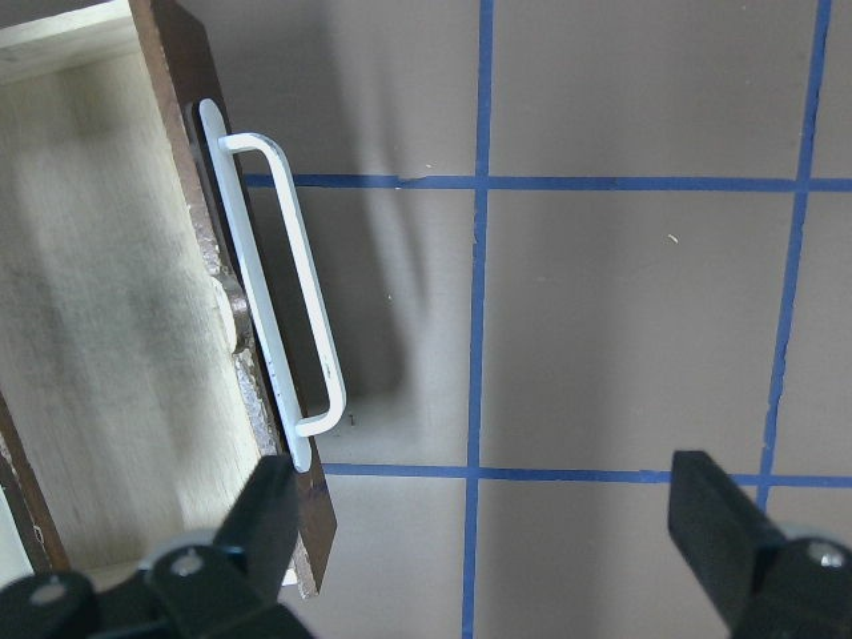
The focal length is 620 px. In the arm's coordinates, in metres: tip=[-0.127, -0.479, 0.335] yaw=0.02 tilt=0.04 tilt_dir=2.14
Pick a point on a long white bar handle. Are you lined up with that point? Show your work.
Long white bar handle: pixel (222, 145)
Going straight down, the gripper lands at: (471, 295)
Gap right in the picture: about -0.127 m
Gap up in the picture: about 0.101 m
Picture right, in the arm's axes = (cos(yaw), sin(yaw)) = (cos(0.02), sin(0.02)) = (1.000, 0.020)
Picture up, in the arm's axes = (-sin(yaw), cos(yaw)) = (-0.020, 1.000)
Move = gap right * picture right + gap up * picture up = -0.127 * (1.000, 0.020) + 0.101 * (-0.020, 1.000) = (-0.129, 0.098) m
Target = tip + move = (-0.127, -0.479) + (-0.129, 0.098) = (-0.256, -0.381) m
Length of the move = sqrt((-0.129)^2 + 0.098^2) = 0.162 m
Lined up (within 0.02 m)? 0.162 >= 0.02, so no
